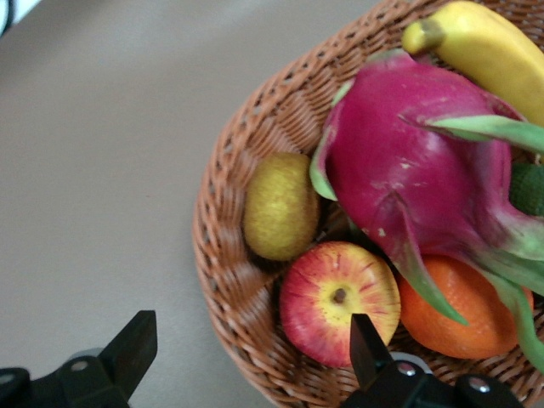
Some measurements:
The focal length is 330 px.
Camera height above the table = 10.3 inches.
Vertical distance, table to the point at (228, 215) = 2.1 inches.
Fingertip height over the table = 3.6 inches.
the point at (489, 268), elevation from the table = 3.5 inches.
